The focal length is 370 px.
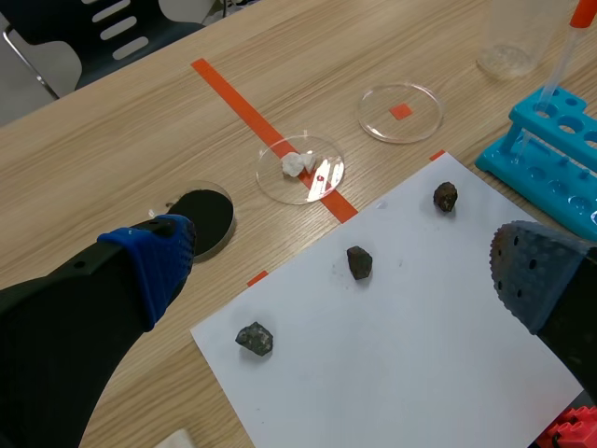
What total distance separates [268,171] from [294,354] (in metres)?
0.185

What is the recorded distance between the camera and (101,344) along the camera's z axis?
0.249 feet

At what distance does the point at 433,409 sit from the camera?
10.03 inches

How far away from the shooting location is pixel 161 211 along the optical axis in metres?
0.365

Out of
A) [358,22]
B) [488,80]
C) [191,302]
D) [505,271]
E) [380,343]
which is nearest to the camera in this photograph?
[505,271]

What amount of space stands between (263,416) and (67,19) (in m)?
1.015

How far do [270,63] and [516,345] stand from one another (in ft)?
1.354

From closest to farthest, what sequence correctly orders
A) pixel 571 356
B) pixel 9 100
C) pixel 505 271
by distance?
1. pixel 571 356
2. pixel 505 271
3. pixel 9 100

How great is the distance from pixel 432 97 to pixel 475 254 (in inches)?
7.75

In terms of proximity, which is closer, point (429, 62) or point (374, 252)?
point (374, 252)

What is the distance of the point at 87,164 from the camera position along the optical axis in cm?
41.0

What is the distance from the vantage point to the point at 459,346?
0.899ft

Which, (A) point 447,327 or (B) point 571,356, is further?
(A) point 447,327

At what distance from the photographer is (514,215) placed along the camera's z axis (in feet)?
1.064

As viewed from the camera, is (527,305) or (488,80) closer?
(527,305)

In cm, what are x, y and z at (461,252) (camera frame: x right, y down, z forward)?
(13.6, 1.9, 31.2)

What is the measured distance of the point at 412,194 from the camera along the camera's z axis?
347mm

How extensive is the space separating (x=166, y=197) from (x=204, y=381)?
0.617 ft

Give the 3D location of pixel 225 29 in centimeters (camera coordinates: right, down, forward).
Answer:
(-10.9, -28.8, 52.0)

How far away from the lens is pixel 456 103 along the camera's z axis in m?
0.403

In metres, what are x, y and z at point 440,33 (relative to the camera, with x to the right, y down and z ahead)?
(0.179, -0.255, 0.468)

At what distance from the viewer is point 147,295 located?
0.092m

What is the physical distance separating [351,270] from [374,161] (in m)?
0.128
